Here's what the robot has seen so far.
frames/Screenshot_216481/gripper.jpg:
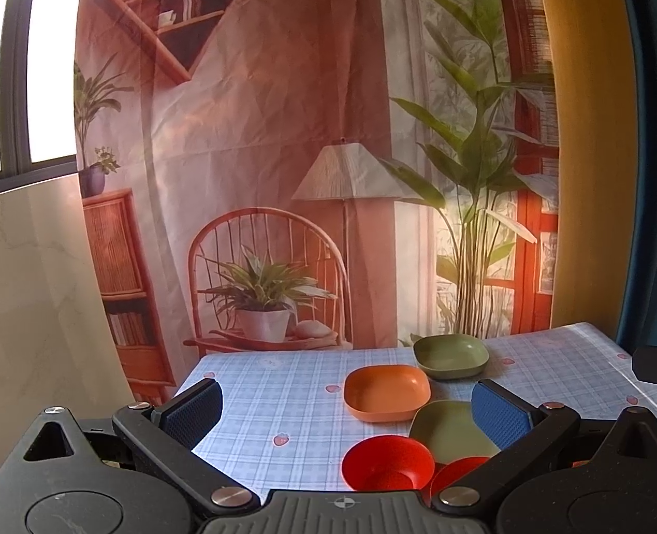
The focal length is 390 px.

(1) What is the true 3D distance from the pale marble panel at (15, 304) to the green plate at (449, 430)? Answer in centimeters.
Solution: Best guess: 113.0cm.
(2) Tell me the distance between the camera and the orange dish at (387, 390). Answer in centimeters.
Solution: Depth: 64.8cm.
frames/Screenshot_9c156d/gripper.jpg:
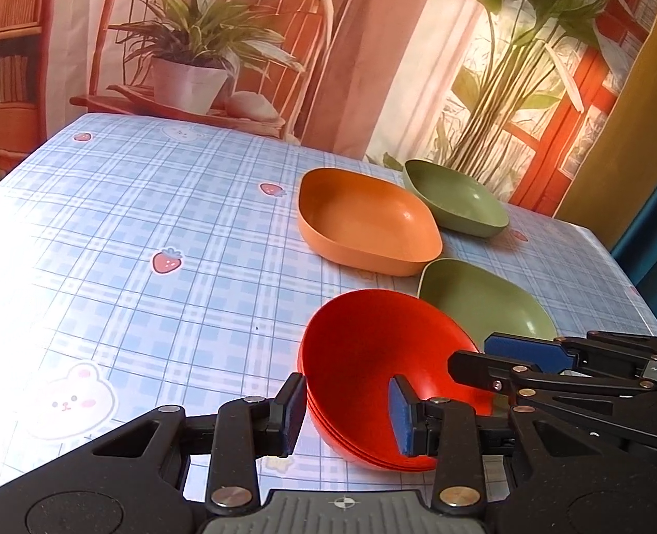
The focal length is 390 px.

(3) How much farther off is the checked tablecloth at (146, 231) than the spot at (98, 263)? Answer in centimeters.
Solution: 4.1cm.
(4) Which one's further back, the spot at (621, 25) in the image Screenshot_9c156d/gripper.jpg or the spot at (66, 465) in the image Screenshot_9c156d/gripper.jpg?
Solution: The spot at (621, 25) in the image Screenshot_9c156d/gripper.jpg lies farther out.
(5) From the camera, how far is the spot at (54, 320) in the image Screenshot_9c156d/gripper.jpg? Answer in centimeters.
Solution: Estimated at 21.7cm.
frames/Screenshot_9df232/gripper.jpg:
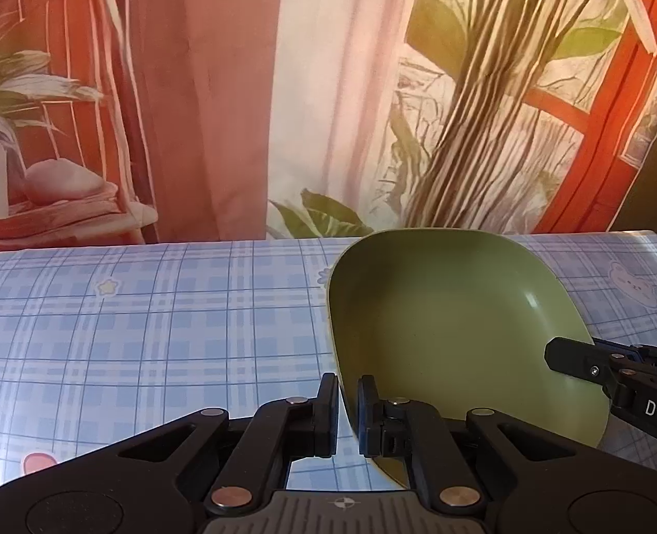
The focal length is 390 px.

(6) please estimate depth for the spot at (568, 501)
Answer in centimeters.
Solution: Approximately 4.8cm.
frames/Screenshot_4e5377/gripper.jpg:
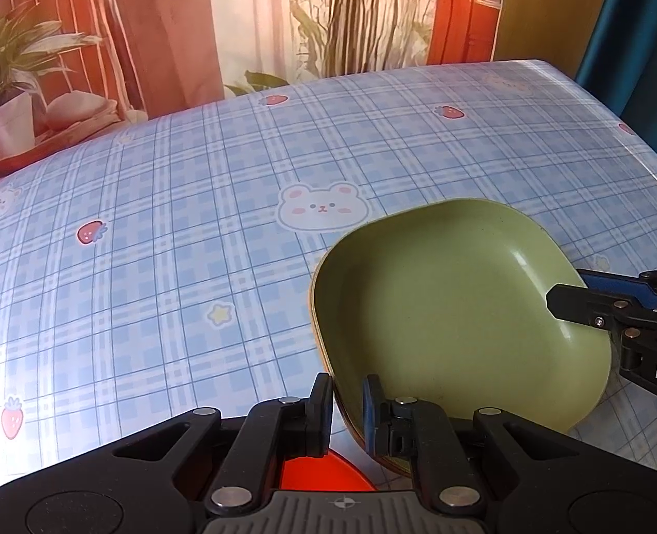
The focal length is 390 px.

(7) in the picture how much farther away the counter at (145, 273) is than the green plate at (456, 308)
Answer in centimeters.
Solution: Around 4.1cm deeper.
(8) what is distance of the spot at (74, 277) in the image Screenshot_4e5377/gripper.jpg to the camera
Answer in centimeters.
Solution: Around 23.9cm.
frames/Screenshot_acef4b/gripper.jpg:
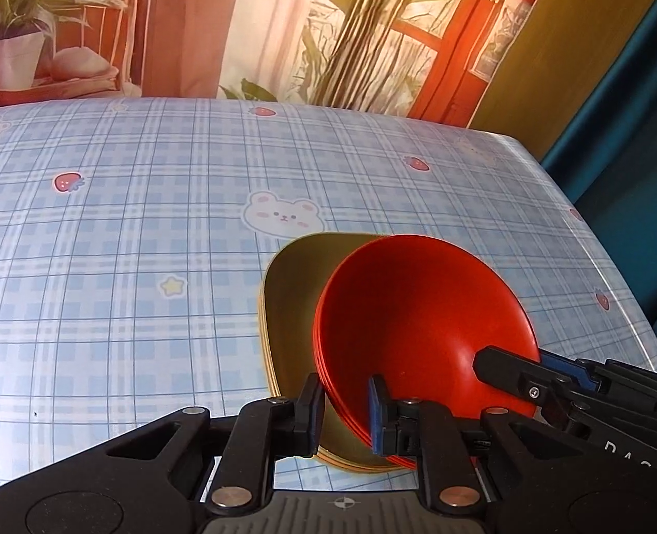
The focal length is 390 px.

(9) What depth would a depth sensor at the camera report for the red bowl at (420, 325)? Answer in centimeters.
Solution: Estimated at 20.8cm.
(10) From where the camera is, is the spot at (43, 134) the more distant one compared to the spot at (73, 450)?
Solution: yes
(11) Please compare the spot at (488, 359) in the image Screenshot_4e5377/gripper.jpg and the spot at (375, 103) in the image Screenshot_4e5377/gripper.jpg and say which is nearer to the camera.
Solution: That would be the spot at (488, 359) in the image Screenshot_4e5377/gripper.jpg.
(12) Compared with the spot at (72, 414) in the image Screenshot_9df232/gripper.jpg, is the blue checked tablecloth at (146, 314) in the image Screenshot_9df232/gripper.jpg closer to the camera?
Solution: no
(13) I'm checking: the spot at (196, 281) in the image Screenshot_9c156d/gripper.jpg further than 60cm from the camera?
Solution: no
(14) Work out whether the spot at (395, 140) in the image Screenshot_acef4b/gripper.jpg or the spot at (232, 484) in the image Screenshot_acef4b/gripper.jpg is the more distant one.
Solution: I think the spot at (395, 140) in the image Screenshot_acef4b/gripper.jpg.
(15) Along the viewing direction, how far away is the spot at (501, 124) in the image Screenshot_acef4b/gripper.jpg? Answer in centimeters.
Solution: About 59.7cm.
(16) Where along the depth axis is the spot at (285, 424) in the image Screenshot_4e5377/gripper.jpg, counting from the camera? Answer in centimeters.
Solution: Depth: 9.4cm.
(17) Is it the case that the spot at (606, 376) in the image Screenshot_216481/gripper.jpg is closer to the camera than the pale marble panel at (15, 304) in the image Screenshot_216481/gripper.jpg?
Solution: yes
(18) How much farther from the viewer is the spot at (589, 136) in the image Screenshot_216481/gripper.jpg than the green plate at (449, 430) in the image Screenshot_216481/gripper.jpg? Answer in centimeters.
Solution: 19.1cm more distance.
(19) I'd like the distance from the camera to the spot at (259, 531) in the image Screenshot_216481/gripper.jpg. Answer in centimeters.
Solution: 4.9cm from the camera.
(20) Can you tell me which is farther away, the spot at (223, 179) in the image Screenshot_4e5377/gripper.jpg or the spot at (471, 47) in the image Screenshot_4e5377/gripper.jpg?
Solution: Farther: the spot at (471, 47) in the image Screenshot_4e5377/gripper.jpg
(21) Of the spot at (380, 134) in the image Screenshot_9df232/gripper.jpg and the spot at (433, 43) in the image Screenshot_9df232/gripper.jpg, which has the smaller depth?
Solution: Pretty sure it's the spot at (433, 43) in the image Screenshot_9df232/gripper.jpg.
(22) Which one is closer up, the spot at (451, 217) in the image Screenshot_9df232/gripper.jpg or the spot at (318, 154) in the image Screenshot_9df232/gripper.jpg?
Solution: The closer one is the spot at (318, 154) in the image Screenshot_9df232/gripper.jpg.
